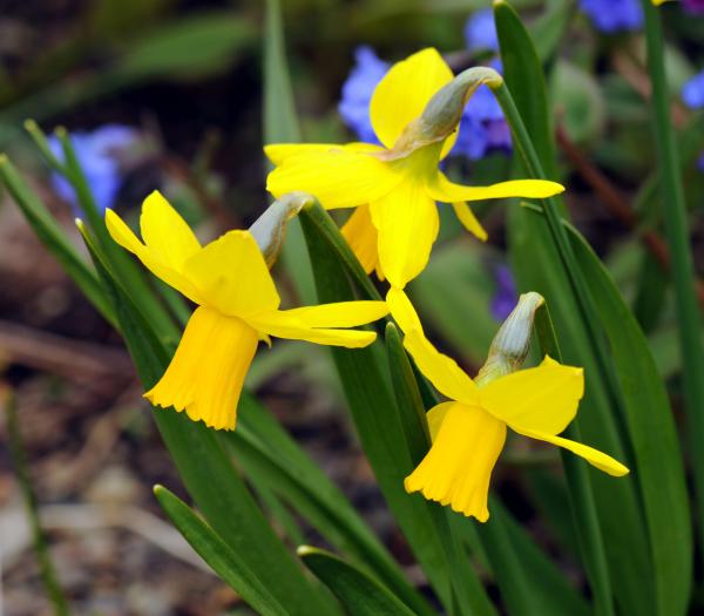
Does the long strap-shaped leaf at (648, 434) lie farther from the camera than the daffodil petal at (492, 190)? Answer yes or no. Yes
camera to the green leaf at (378, 415) distance pls
In metres, please. Just the number. 0.398
Estimate the distance between the camera and the surface at (695, 370). In metres, please. Just the number. 0.418
What is the distance between the camera and the surface at (529, 393) in metres? Just the number. 0.314
